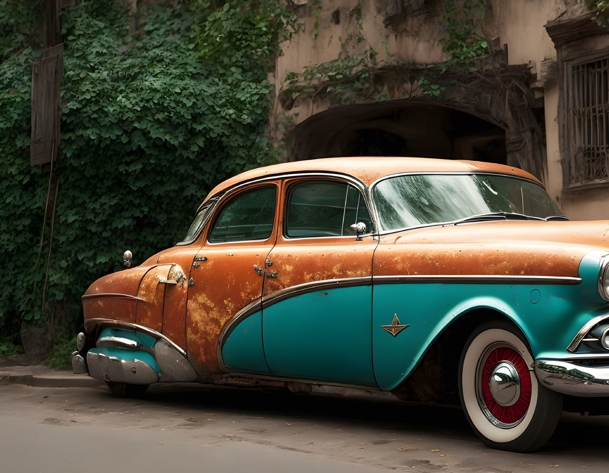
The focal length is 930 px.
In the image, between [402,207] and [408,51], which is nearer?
[402,207]

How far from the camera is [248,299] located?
22.2ft

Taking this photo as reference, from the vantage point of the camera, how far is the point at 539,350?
16.4ft

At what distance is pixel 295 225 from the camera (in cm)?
679

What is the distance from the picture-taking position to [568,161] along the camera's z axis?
10856mm

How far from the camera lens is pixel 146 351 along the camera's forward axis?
7.61 meters

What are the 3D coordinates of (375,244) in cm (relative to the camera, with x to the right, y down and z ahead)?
(46, 5, 607)

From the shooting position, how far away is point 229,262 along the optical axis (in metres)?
7.01

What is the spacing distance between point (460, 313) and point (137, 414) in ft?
9.98

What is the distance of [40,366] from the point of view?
11581 mm

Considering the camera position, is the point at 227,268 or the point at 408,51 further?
the point at 408,51

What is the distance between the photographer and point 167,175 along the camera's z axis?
1235 cm

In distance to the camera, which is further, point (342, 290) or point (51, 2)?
point (51, 2)

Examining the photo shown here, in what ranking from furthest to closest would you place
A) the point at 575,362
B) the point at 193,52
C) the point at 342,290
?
the point at 193,52
the point at 342,290
the point at 575,362

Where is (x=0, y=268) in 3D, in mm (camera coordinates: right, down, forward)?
(-4300, 453, 13014)

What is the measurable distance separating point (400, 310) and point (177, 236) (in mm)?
7275

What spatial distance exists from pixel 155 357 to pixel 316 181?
2.04 metres

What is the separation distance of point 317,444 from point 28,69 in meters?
9.41

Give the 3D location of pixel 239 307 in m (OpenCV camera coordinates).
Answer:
(-0.48, 0.53, 6.82)

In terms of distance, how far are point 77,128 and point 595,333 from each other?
8.79 meters

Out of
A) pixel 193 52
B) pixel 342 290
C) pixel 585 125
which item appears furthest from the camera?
pixel 193 52

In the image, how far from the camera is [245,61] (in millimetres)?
13084

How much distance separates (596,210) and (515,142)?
1467mm
